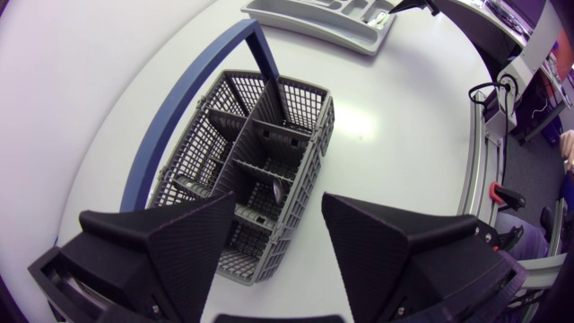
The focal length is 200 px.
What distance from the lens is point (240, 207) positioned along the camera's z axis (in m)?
0.214

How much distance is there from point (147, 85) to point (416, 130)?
654 millimetres

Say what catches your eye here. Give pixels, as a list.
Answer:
- grey plastic mesh cutlery basket [260, 161]

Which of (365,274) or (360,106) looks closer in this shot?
(365,274)

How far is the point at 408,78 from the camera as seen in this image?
1.117 ft

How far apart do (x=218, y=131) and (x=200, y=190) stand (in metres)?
0.097

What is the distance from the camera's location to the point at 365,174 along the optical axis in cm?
28.7

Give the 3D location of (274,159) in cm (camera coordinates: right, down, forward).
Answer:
(-0.5, 1.9, 30.3)

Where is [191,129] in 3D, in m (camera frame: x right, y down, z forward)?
(-0.110, -0.021, 0.242)

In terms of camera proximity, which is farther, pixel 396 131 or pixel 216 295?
pixel 396 131

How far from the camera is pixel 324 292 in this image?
0.752ft

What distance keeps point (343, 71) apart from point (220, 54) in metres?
0.304

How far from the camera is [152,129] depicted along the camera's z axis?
0.110m

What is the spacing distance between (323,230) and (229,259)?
0.445 feet

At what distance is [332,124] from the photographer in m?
0.267

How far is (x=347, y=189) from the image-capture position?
28.4cm

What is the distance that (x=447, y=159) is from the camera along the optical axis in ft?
0.871

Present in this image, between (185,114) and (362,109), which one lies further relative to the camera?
(185,114)
